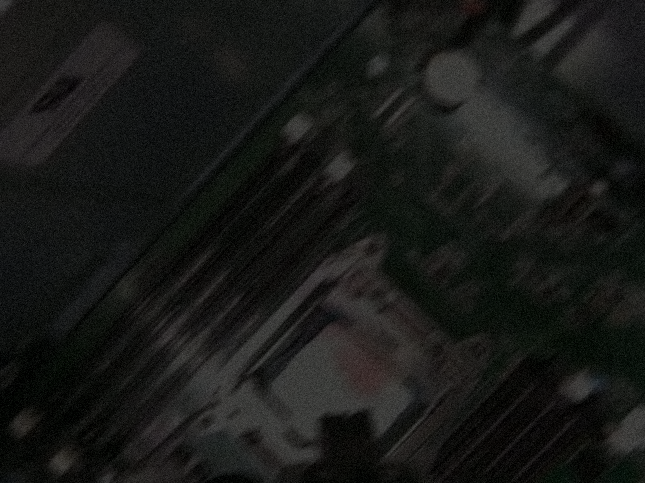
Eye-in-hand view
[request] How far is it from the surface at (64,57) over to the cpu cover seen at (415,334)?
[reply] That's roughly 15.1 cm.
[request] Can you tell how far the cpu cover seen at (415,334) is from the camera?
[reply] I'd say 19.3 cm.
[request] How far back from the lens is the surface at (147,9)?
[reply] That's 8.8 cm.
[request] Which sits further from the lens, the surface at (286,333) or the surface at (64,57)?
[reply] That would be the surface at (286,333).
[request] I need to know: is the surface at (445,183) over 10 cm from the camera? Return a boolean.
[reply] true
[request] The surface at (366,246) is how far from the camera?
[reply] I'd say 19.9 cm.
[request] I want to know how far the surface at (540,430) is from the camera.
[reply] Roughly 19.4 cm.
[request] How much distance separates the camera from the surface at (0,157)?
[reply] 8.6 cm.
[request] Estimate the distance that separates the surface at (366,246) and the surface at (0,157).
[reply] Approximately 13.4 cm.
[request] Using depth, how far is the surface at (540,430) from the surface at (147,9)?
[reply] Just about 19.0 cm.
